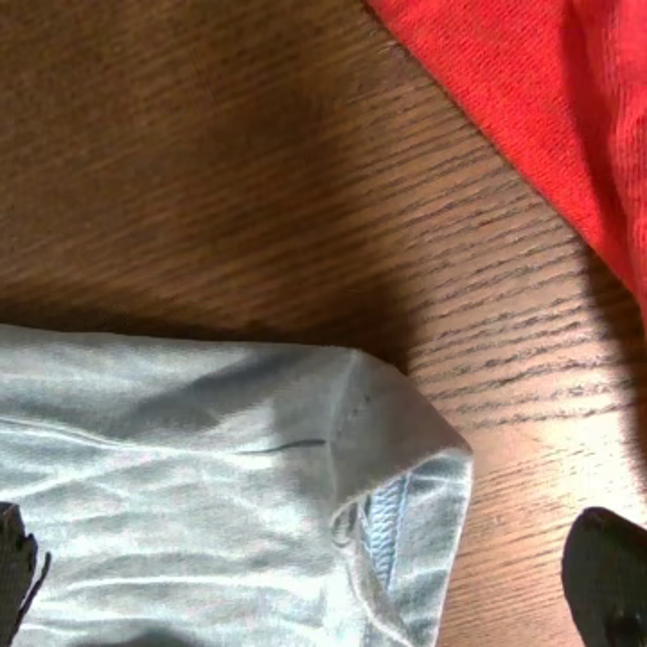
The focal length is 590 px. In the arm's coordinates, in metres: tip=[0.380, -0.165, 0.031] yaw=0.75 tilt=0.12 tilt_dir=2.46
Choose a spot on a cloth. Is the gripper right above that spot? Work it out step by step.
Cloth: at (232, 475)
Where the gripper would land: (300, 423)
Gap right in the image ≈ -0.016 m
Gap up in the image ≈ -0.014 m
Image right, in the arm's axes = (cos(yaw), sin(yaw)) = (cos(0.75), sin(0.75)) = (0.732, 0.682)
Image up, in the arm's axes = (-sin(yaw), cos(yaw)) = (-0.682, 0.732)
Move = gap right · image right + gap up · image up = -0.016 · (0.732, 0.682) + (-0.014) · (-0.682, 0.732) = (-0.002, -0.021) m
Goal = tip + move = (0.380, -0.165) + (-0.002, -0.021) = (0.378, -0.186) m
Distance to move = √((-0.002)² + (-0.021)²) = 0.021 m
Lined up (within 0.02 m)? 0.021 ≥ 0.02, so no
